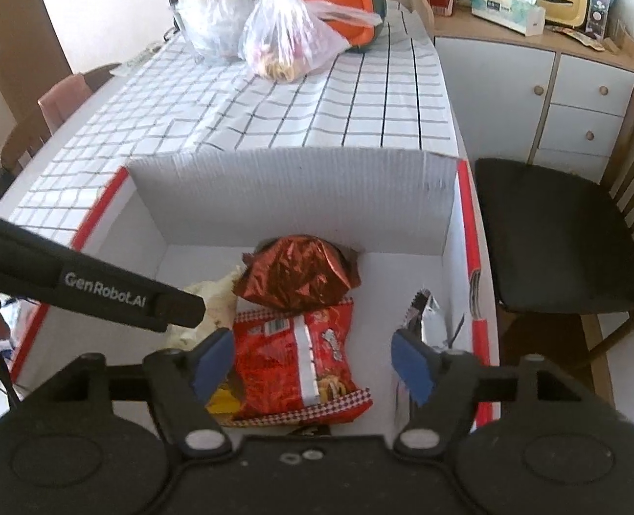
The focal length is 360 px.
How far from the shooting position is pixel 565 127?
699mm

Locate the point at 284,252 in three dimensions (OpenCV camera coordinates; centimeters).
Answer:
(-2.3, -0.4, 25.6)

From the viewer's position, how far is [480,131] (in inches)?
30.65

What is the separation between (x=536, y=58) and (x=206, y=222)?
2.440ft

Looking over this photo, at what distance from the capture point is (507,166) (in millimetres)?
816

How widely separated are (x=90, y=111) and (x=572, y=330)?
142.9 centimetres

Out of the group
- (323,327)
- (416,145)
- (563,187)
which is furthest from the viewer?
(563,187)

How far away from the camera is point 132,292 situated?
116mm

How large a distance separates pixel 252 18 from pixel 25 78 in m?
2.214

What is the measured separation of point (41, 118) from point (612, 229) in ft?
4.938

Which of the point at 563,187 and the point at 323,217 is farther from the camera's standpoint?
the point at 563,187

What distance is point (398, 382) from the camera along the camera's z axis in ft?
0.811

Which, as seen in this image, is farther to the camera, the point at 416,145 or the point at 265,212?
the point at 416,145

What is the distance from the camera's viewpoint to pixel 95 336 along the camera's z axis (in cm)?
25.0

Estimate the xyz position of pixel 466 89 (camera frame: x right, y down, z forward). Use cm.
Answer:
(33.1, -36.8, 69.4)

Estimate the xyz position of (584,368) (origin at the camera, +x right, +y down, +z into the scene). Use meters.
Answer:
(0.799, 0.335, 0.835)

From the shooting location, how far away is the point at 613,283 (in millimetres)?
585

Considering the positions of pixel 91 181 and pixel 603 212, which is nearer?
pixel 91 181

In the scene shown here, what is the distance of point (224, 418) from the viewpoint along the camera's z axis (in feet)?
0.748

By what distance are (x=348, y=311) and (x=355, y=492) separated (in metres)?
0.225

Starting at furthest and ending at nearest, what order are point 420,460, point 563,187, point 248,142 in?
point 563,187, point 248,142, point 420,460

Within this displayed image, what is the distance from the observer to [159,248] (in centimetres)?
34.2

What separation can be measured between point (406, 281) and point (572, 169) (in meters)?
0.821
